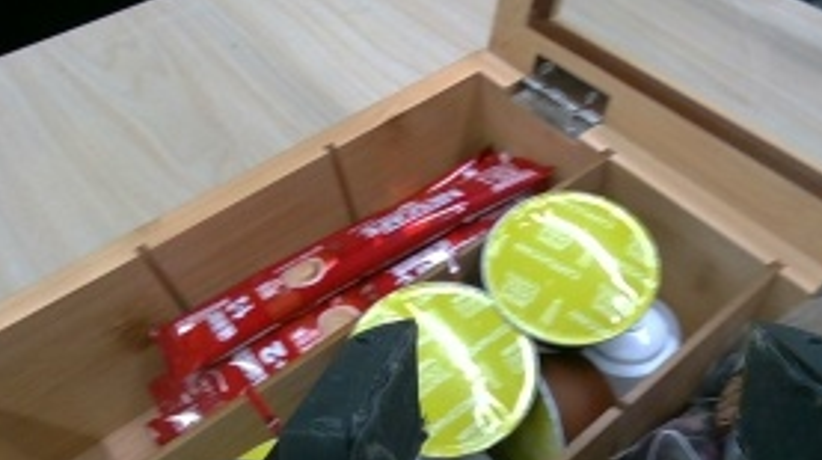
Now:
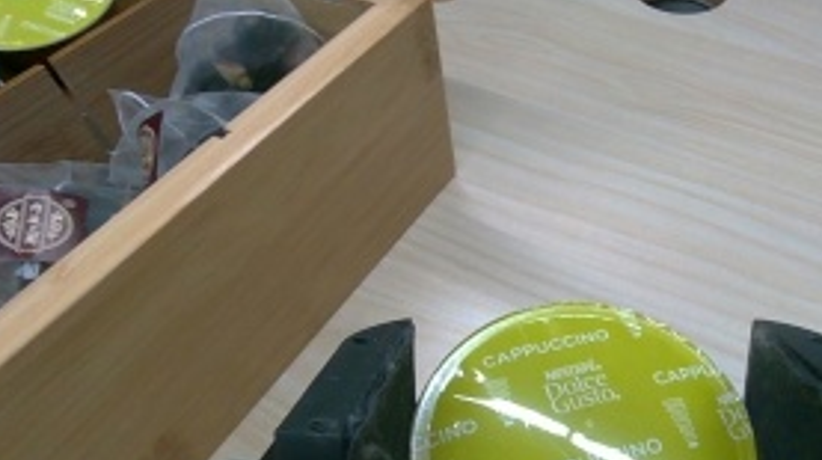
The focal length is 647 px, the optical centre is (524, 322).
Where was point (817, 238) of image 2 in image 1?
out of view
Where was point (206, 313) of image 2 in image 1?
out of view
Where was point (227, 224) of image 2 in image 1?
out of view
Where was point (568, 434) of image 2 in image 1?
out of view
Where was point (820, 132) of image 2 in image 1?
out of view
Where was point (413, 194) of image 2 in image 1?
out of view
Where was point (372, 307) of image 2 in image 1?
out of view
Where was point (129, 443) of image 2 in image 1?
out of view
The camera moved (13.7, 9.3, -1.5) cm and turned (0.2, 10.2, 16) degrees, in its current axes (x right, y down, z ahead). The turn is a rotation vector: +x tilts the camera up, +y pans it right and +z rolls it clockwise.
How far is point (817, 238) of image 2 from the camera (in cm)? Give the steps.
Same point in image 1: out of view, so can't triangulate
Estimated depth ~ 23.7 cm
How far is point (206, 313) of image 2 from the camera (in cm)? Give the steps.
Same point in image 1: out of view, so can't triangulate
Estimated depth ~ 16.8 cm
